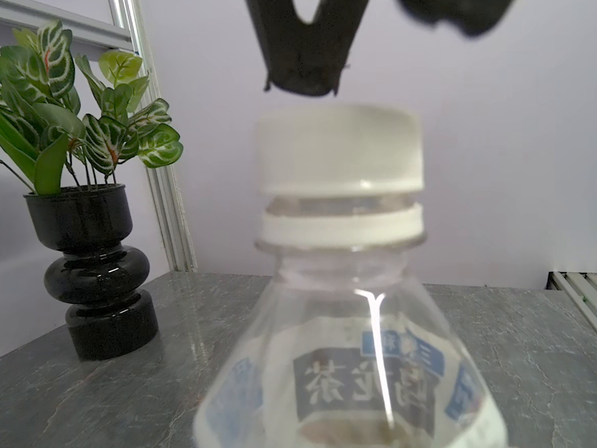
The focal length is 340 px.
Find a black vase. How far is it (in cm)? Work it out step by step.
Position in the image: (81, 220)
Endpoints: (77, 188), (115, 356)
Apparent size = sqrt((115 - 77)^2 + (356 - 188)^2) = 172 px
Actual size ≈ 18.0 cm
Depth = focal length * actual size / apparent size = 340 * 18.0 / 172 = 35.6 cm
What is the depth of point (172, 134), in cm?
40.1
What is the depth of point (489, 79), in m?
0.508
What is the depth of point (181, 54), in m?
0.600
